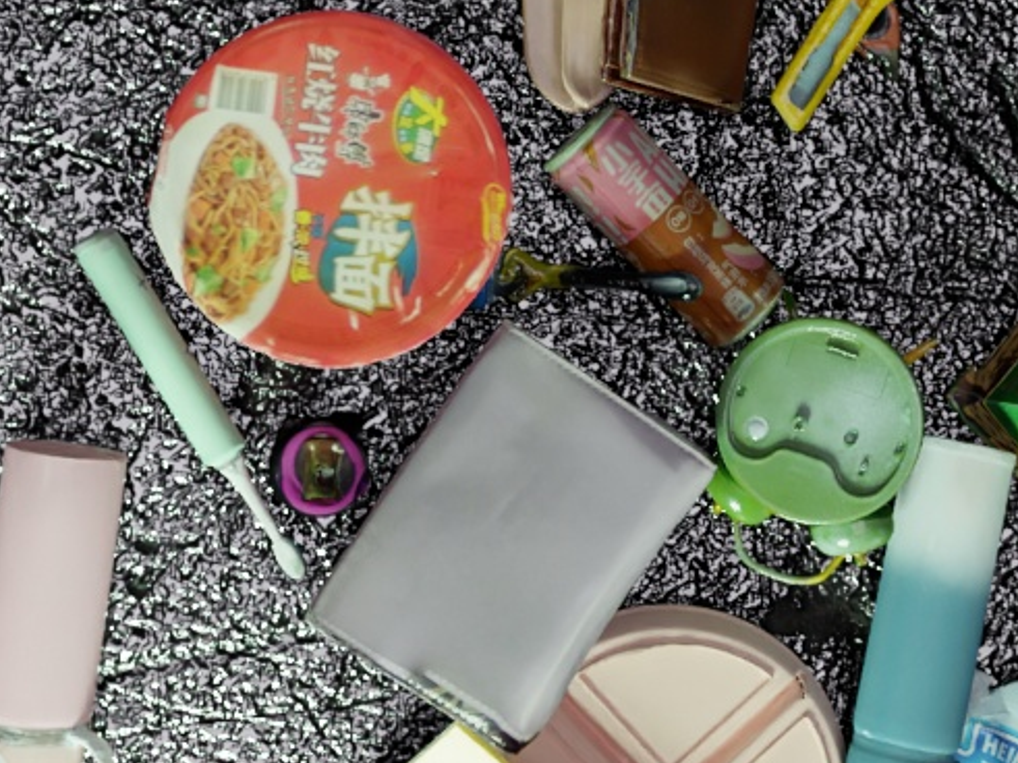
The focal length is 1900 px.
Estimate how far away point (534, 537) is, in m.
1.00
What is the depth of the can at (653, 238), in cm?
108.3
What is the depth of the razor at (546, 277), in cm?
107.3
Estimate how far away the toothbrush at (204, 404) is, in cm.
105.8
